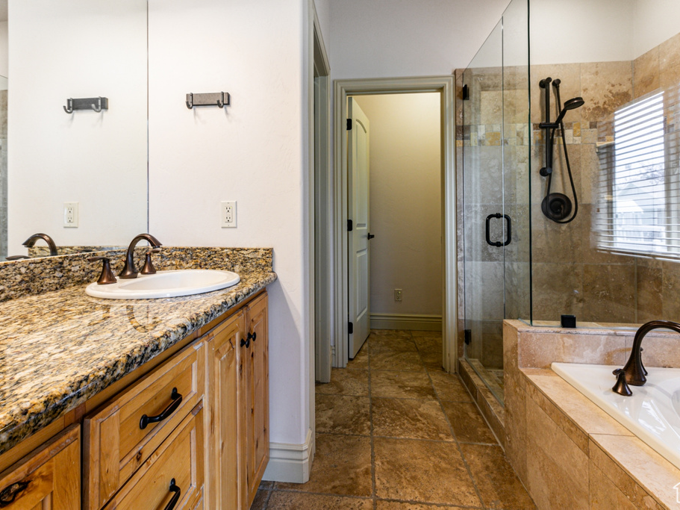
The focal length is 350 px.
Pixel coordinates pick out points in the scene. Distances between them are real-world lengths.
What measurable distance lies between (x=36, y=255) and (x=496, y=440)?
2.06 m

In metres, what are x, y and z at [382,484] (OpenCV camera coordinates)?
(0.17, 0.95, 1.45)

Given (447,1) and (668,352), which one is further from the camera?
(447,1)

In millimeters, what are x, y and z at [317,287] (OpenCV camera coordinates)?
(-157, 222, 2357)

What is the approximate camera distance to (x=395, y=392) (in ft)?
7.44

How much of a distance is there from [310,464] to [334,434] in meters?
0.29

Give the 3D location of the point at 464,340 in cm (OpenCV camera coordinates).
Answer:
(90, 62, 257)

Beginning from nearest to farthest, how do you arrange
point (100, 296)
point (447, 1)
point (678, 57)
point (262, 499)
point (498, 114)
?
point (100, 296), point (262, 499), point (678, 57), point (498, 114), point (447, 1)

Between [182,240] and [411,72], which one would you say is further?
[411,72]

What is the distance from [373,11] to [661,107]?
190 cm

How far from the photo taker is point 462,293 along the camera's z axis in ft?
8.36

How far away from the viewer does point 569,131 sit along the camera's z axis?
1.82m

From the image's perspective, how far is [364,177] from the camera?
10.1 feet

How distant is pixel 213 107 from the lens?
145 cm

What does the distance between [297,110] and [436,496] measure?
5.37 feet

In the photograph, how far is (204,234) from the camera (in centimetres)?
147

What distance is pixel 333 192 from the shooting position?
2.53 m

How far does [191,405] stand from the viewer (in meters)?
0.77

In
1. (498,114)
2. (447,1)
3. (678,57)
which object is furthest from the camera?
(447,1)

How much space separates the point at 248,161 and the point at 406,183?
2.42m

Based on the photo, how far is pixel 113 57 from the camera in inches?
52.8

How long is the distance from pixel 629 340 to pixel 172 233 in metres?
1.93
